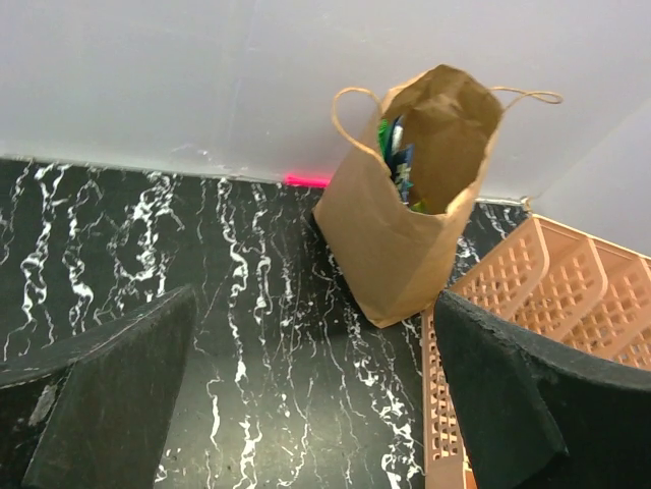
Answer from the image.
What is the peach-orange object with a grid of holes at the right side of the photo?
It is a plastic basket or bin.
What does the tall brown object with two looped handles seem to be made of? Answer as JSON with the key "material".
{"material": "paper"}
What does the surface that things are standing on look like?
It is a black, marble-patterned surface with white veins.
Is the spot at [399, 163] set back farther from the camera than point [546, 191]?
no
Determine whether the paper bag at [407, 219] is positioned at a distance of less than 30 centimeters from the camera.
no
